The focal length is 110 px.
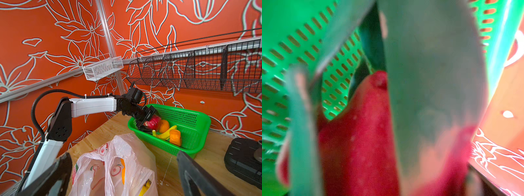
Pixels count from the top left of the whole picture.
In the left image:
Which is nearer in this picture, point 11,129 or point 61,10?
point 11,129

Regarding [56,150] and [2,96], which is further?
[2,96]

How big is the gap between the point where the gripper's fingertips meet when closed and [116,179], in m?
0.29

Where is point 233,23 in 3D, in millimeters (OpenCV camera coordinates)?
(367, -252, 411)

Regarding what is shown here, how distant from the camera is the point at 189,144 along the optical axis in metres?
0.55

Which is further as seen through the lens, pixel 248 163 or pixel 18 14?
pixel 18 14

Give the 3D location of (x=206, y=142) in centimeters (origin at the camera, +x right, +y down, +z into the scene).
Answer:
(35.8, 19.7, 55.1)

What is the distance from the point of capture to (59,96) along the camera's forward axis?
2.202 ft

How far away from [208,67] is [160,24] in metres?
0.30

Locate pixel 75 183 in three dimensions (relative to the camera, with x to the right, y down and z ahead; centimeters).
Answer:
(-19.0, 27.1, 36.7)

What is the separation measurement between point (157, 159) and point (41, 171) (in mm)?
449

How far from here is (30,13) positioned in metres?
0.53

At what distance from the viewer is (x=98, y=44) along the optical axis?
81.4 centimetres

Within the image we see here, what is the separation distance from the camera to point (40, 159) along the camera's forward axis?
1.084 feet

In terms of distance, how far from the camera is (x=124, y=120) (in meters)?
0.85

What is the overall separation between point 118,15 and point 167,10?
0.35 metres

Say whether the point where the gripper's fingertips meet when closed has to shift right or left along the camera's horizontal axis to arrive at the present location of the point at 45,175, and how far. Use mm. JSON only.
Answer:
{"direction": "left", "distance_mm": 46}

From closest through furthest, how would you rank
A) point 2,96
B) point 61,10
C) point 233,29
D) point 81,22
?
1. point 233,29
2. point 2,96
3. point 61,10
4. point 81,22

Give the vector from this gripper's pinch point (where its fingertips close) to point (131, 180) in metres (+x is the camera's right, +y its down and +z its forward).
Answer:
(0.006, 0.125, 0.156)

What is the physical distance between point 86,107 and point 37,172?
0.23m

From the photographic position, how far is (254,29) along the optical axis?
38.5 centimetres

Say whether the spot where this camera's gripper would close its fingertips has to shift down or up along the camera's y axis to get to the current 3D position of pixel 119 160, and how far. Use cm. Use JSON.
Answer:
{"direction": "down", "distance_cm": 14.6}

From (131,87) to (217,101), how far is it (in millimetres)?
419

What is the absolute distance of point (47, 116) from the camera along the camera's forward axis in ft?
2.10

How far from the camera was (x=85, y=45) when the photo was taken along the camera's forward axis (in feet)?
2.46

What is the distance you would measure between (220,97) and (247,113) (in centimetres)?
11.0

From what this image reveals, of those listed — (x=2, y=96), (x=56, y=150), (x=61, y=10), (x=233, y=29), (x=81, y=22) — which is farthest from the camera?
(x=81, y=22)
